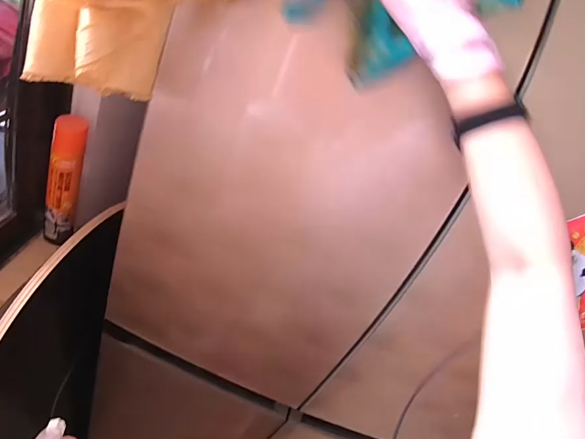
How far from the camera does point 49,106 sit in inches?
23.72

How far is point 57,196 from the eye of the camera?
2.192 feet

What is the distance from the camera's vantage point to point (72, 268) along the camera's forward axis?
0.70 m

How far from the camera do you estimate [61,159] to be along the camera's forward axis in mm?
627

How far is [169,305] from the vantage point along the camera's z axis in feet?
1.99

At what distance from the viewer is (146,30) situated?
1.109ft

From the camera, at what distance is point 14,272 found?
63.0 centimetres

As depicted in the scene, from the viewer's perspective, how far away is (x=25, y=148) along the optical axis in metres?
0.59

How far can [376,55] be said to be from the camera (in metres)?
0.37
